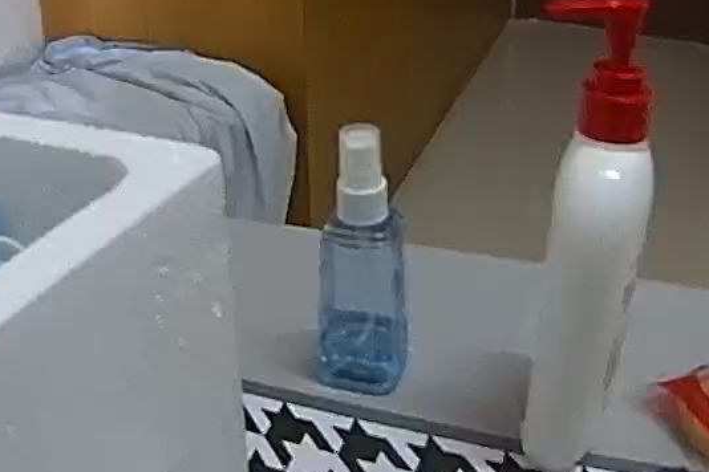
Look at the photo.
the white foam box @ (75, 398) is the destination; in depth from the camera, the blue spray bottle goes closer
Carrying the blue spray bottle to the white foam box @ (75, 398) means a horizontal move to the left in the frame.
